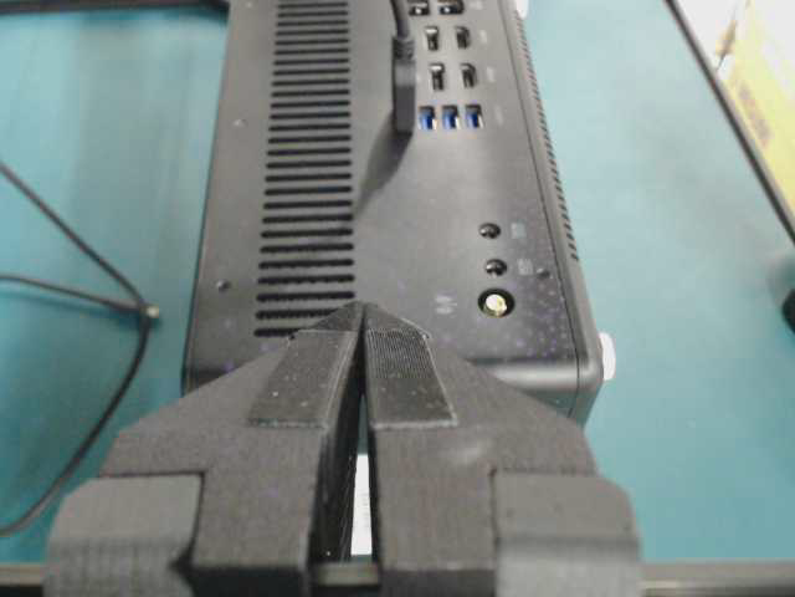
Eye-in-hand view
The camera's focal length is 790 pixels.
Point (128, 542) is 0.315 metres above the tabletop.
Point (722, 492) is 0.000 metres above the tabletop.
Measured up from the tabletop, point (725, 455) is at 0.000 metres.
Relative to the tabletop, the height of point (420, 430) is 0.310 metres.
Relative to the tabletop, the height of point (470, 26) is 0.195 metres.
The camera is 0.378 metres above the tabletop.
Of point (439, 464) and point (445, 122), point (445, 122) is lower.
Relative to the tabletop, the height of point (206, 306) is 0.194 metres.
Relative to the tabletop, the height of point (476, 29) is 0.195 metres.
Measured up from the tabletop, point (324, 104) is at 0.193 metres.
